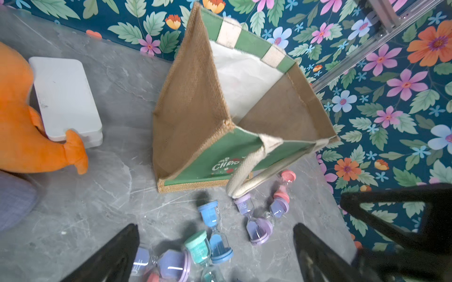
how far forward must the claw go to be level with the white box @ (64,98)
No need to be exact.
19 centimeters
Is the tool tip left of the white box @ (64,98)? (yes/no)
no
